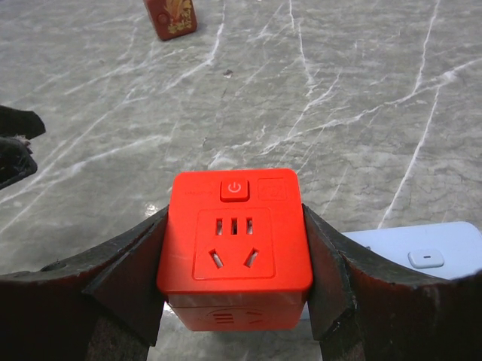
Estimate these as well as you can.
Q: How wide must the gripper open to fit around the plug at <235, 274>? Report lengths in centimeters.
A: Approximately 5.7 cm.
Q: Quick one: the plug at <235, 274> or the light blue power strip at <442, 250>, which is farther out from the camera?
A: The light blue power strip is the farther one.
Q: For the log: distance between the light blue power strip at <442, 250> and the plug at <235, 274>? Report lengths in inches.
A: Roughly 4.9 in in a straight line.
